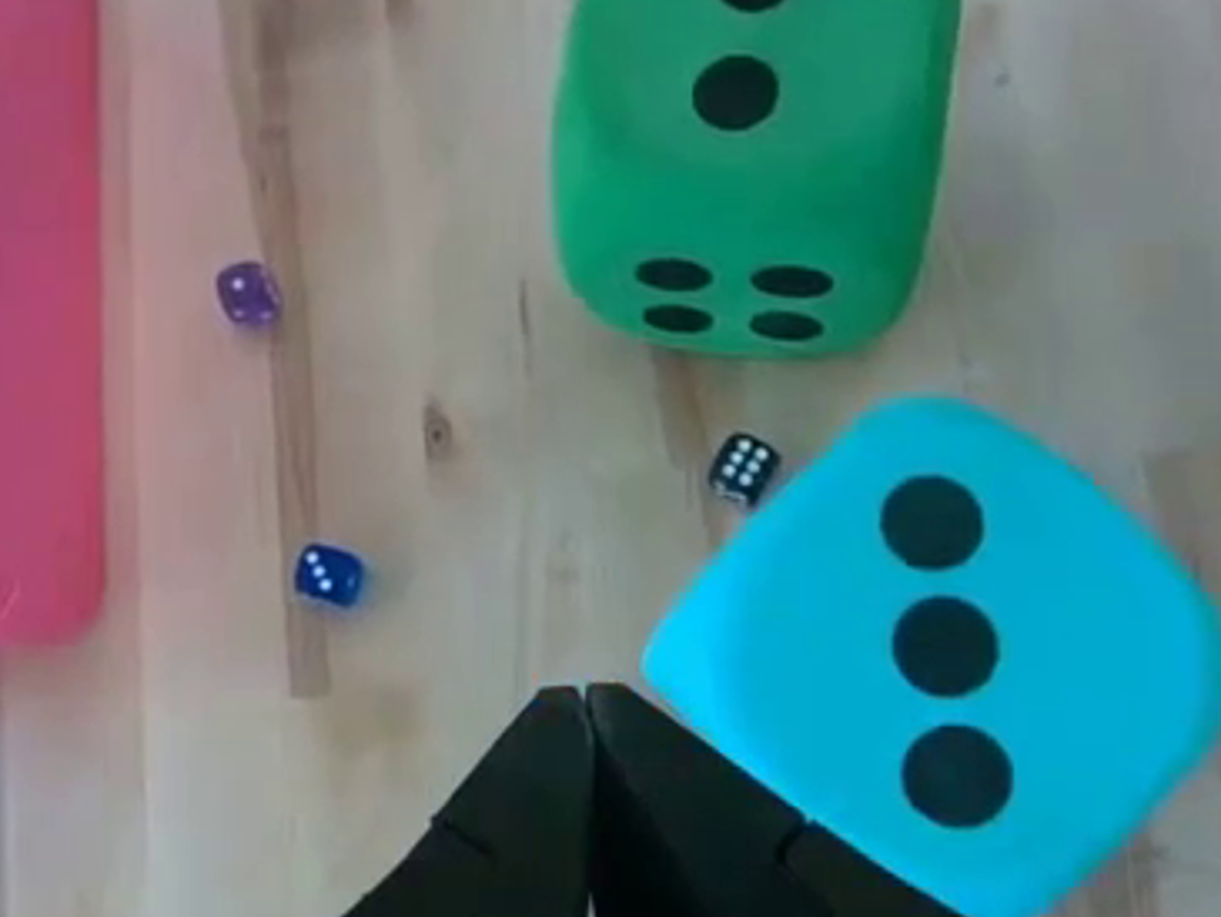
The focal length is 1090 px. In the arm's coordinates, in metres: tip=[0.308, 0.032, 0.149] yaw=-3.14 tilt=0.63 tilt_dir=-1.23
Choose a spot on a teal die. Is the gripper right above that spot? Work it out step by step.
Teal die: pixel (945, 650)
Spot straight below the gripper: (690, 766)
Gap right in the image ≈ 0.048 m
Gap up in the image ≈ 0.016 m
Image right, in the arm's axes = (cos(yaw), sin(yaw)) = (cos(-3.14), sin(-3.14)) = (-1.000, -0.002)
Image up, in the arm's axes = (-sin(yaw), cos(yaw)) = (0.002, -1.000)
Move = gap right × image right + gap up × image up = 0.048 × (-1.000, -0.002) + 0.016 × (0.002, -1.000) = (-0.048, -0.016) m
Goal = tip + move = (0.308, 0.032) + (-0.048, -0.016) = (0.260, 0.016) m
Length of the move = √((-0.048)² + (-0.016)²) = 0.051 m
Lined up (within 0.02 m)? 0.051 ≥ 0.02, so no
